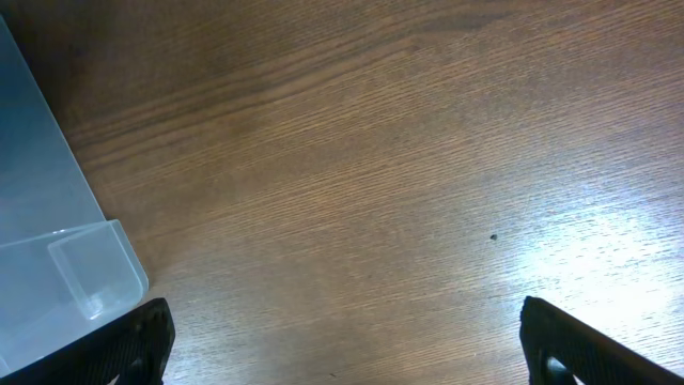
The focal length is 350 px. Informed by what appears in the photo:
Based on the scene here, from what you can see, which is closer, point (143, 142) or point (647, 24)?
point (647, 24)

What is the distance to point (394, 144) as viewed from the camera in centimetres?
25.6

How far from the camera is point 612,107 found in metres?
0.235

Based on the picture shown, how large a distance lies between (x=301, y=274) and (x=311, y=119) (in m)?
0.124

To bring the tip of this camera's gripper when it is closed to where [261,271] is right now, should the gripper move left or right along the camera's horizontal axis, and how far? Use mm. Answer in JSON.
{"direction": "left", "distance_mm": 64}

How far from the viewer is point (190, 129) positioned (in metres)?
0.272

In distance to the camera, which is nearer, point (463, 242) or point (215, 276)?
point (463, 242)

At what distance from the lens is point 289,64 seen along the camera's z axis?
0.837 feet

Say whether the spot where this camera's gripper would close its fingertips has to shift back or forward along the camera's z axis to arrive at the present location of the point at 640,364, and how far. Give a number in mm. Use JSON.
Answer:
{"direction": "back", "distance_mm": 33}

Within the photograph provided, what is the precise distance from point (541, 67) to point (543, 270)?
147 millimetres

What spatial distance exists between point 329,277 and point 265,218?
70 mm

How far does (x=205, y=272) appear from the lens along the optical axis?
293 millimetres

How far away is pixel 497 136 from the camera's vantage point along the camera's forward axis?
0.247 metres

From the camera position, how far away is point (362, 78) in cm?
25.1

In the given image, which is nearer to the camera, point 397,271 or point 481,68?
point 481,68

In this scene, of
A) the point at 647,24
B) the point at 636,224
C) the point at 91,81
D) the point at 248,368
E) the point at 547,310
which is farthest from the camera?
the point at 248,368

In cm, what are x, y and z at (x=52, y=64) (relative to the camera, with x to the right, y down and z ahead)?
(-23.0, -10.2, 27.6)

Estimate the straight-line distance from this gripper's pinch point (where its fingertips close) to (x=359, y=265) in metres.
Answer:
0.184

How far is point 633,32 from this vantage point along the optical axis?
226 mm

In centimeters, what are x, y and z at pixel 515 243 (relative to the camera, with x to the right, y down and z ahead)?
(13.3, 3.9, 25.9)

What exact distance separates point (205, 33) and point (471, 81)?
0.198 metres

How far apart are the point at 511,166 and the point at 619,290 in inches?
4.92

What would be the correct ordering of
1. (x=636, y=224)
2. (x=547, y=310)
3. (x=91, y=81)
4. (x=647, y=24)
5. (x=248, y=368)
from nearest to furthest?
(x=547, y=310) < (x=647, y=24) < (x=636, y=224) < (x=91, y=81) < (x=248, y=368)

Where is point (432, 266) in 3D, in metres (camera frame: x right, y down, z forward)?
(0.073, 0.059, 0.269)

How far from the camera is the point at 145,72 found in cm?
26.9

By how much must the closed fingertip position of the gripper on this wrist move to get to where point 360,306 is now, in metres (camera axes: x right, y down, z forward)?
(0.018, 0.059, 0.187)

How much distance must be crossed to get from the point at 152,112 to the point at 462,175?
24.5 centimetres
